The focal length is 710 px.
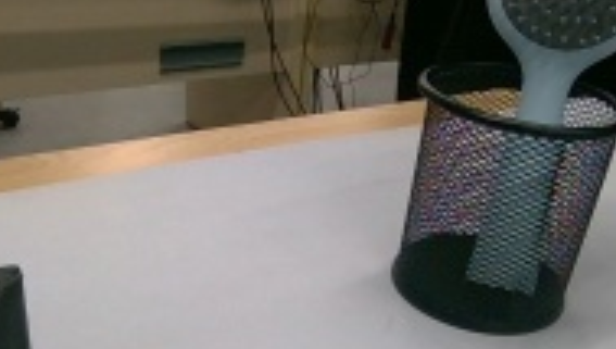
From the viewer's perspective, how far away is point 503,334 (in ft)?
1.022

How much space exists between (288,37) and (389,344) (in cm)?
145.1

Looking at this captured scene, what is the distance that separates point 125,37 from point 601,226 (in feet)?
4.082

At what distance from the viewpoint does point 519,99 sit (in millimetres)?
340

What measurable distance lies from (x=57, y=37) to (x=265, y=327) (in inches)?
49.87

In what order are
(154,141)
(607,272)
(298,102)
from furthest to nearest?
(298,102) → (154,141) → (607,272)

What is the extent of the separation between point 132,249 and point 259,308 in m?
0.079

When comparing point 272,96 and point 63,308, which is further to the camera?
point 272,96

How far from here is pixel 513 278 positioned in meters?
0.303

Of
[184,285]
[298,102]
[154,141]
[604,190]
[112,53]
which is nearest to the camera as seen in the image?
[184,285]

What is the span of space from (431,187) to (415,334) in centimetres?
6.4

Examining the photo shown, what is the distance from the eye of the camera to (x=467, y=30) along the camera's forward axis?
1441mm

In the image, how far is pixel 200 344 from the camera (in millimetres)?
283

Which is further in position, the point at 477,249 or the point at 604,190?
the point at 604,190

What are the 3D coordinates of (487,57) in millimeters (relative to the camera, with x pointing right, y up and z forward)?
(347, 225, 1423)

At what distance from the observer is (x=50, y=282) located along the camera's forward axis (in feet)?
1.031

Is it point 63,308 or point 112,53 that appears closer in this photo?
point 63,308

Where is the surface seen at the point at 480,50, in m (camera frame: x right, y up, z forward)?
(0.337, 0.239, 1.433)

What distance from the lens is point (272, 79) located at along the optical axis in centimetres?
175.6

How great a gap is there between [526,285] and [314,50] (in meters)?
1.491

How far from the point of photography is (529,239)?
0.969 feet

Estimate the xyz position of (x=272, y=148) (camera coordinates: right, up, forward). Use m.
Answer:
(-0.025, 0.017, 0.494)

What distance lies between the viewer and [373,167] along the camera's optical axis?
1.566 ft
